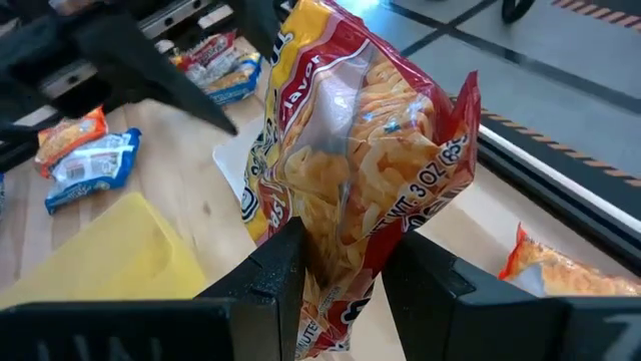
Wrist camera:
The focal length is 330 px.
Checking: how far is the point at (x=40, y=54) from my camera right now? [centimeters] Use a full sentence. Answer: Measured from the camera, the point at (x=40, y=54) is 15.3 centimeters away.
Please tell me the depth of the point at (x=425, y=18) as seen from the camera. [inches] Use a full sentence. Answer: The point at (x=425, y=18) lies at roughly 79.0 inches from the camera.
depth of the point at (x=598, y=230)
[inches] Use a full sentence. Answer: Along the camera's viewing axis, the point at (x=598, y=230) is 10.2 inches out.
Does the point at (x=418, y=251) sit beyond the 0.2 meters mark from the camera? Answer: no
